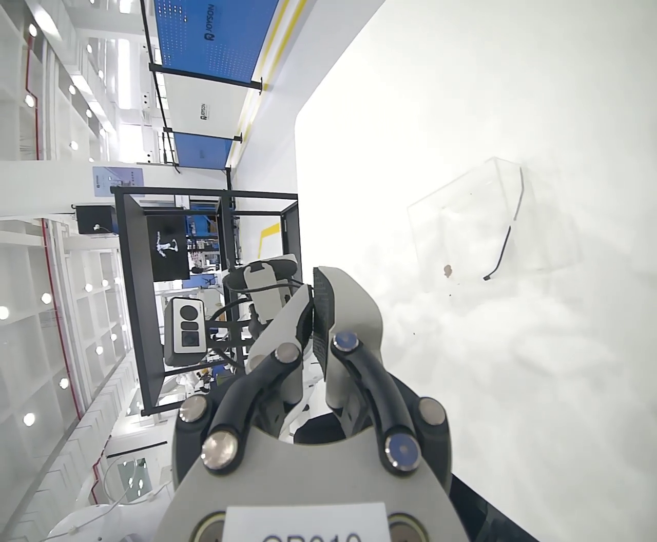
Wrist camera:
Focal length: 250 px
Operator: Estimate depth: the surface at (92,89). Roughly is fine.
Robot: 374 centimeters.
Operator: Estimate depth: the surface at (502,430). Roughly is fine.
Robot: 23 centimeters.
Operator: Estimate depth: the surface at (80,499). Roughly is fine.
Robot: 263 centimeters.
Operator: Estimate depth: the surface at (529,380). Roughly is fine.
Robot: 20 centimeters.
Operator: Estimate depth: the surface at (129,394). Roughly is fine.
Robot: 427 centimeters.
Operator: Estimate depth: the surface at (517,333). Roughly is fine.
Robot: 21 centimeters.
